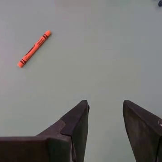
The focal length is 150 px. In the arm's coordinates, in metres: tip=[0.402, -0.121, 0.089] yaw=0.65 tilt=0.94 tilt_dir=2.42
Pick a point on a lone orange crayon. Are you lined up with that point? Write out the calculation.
Lone orange crayon: at (34, 48)
Going straight down, the gripper lands at: (119, 134)
Error right in the picture ≈ -0.134 m
Error up in the picture ≈ 0.149 m
Picture right, in the arm's axes = (cos(yaw), sin(yaw)) = (cos(0.65), sin(0.65)) = (0.796, 0.605)
Picture up, in the arm's axes = (-sin(yaw), cos(yaw)) = (-0.605, 0.796)
Move = error right × picture right + error up × picture up = -0.134 × (0.796, 0.605) + 0.149 × (-0.605, 0.796) = (-0.197, 0.038) m
Goal = tip + move = (0.402, -0.121) + (-0.197, 0.038) = (0.205, -0.083) m
Length of the move = √((-0.197)² + 0.038²) = 0.201 m
Lined up (within 0.02 m)? 0.201 ≥ 0.02, so no
